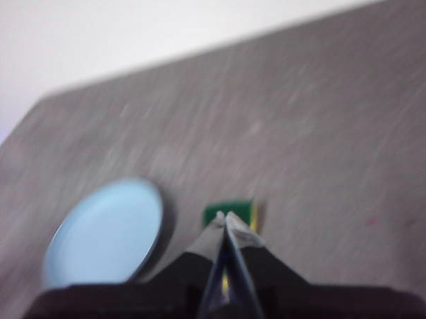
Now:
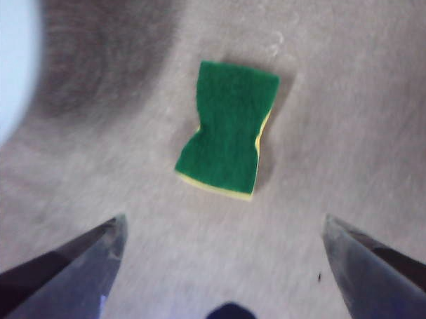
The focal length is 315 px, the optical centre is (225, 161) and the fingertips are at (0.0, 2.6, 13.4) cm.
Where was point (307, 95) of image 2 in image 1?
[277, 210]
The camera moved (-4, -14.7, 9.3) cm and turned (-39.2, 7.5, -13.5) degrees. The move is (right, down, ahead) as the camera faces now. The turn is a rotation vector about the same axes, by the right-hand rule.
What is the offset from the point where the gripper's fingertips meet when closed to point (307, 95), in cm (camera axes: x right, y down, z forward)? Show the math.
In image 1: (277, 210)
Lens distortion: small
With the camera's turn undone = (277, 210) rotated by (39.2, -7.5, 13.5) degrees = (252, -13)
Disparity in y = -13 − 95 = -108 px
Pixels from centre = -13 − 161 = -174 px
Depth = (focal length × move down − pixels from centre × move ahead) / disparity = (315 × (-14.7) − (-174) × 9.3) / (-108) = (-4630.5 − (-1618.2)) / (-108) = -3012.3 / (-108) = 27.9 cm
Right of the camera ≈ 7.1 cm
Down from the camera ≈ -5.8 cm
Offset = (right, down, depth) − fingertips = (7.1, -5.8, 27.9) − (0.0, 2.6, 13.4) = (7.1, -8.4, 14.5) cm
Between the fingers? no
